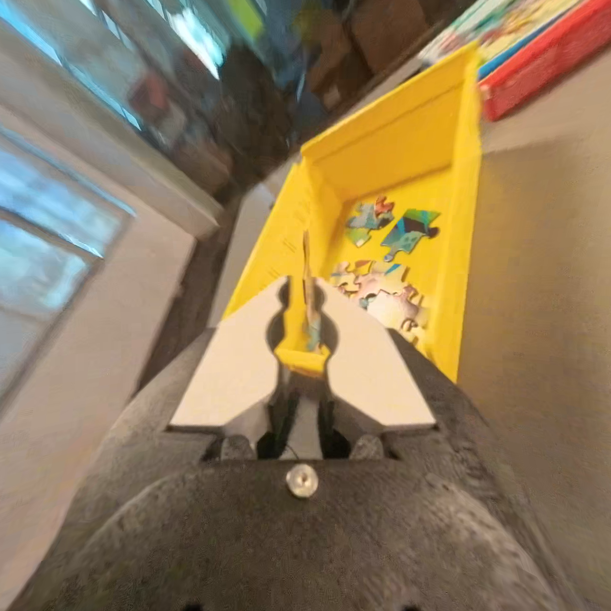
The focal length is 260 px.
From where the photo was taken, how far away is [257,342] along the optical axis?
89 mm

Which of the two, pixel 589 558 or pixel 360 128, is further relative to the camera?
pixel 360 128

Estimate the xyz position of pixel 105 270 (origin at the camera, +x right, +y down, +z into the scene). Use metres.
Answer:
(-1.916, -0.337, 2.459)

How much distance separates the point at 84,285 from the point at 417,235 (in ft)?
9.561

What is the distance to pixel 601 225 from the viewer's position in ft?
0.619

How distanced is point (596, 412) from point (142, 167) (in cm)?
353.7

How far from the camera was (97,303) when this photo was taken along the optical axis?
7.575ft

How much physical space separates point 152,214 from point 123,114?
135.6 cm

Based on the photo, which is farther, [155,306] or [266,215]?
[155,306]

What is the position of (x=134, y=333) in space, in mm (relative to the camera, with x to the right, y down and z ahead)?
(-1632, 272, 2445)

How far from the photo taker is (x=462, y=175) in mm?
180

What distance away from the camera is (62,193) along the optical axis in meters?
2.484

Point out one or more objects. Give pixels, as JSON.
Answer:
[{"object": "yellow bin", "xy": [463, 231]}]

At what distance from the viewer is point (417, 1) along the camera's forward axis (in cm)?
194.3

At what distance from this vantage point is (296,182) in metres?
0.345

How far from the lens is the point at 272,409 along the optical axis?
0.070m

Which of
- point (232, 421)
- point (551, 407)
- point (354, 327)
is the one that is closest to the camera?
point (232, 421)

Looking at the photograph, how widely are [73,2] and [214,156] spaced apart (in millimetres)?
2329
